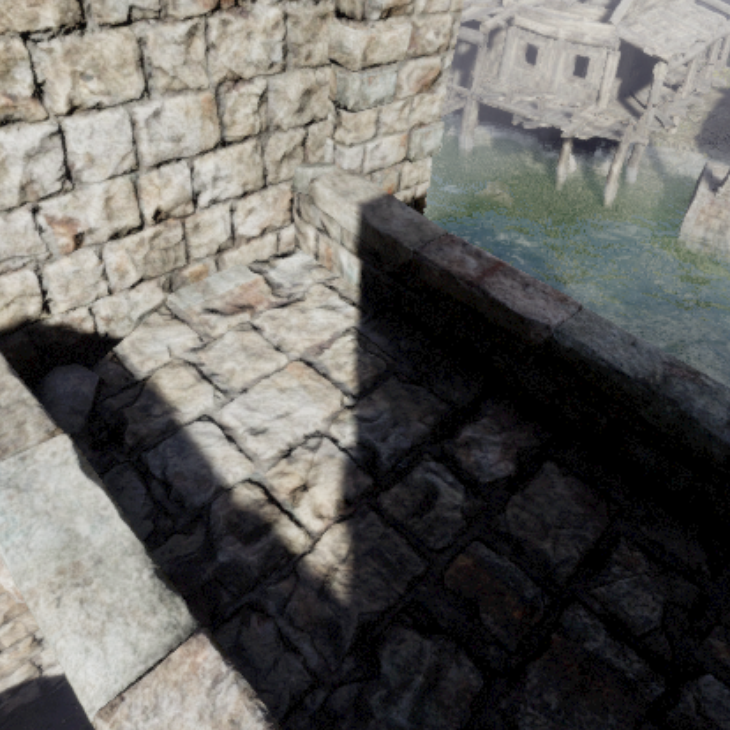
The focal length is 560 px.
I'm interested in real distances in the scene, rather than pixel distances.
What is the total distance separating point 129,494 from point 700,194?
22.8 metres

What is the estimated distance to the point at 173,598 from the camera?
7.91ft

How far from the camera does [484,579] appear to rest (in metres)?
3.33

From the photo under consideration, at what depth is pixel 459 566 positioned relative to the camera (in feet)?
11.1

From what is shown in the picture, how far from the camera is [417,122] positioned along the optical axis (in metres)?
5.32

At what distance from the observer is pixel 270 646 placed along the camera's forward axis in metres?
2.97

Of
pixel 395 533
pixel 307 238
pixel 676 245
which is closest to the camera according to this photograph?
pixel 395 533

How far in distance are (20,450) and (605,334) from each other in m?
3.54

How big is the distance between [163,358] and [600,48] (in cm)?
2509

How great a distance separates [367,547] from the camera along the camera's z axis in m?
3.40

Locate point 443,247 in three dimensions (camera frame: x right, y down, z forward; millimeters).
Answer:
(612, -934, 4405)

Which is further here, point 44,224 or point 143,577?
point 44,224

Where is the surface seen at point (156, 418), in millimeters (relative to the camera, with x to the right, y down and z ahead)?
(-1446, 360, 3890)

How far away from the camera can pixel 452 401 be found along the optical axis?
168 inches

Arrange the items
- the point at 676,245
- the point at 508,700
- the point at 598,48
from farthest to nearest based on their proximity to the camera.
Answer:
the point at 598,48 → the point at 676,245 → the point at 508,700

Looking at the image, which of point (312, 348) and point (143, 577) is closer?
point (143, 577)

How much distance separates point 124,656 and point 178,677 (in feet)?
0.80

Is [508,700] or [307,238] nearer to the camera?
[508,700]

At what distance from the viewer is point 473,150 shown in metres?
26.0

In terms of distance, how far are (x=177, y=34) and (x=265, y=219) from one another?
5.81 ft

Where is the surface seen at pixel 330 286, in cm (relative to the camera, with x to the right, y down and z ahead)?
(-32, -73, 512)

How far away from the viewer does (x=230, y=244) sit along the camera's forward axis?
4.95m

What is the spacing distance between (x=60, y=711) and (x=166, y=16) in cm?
772
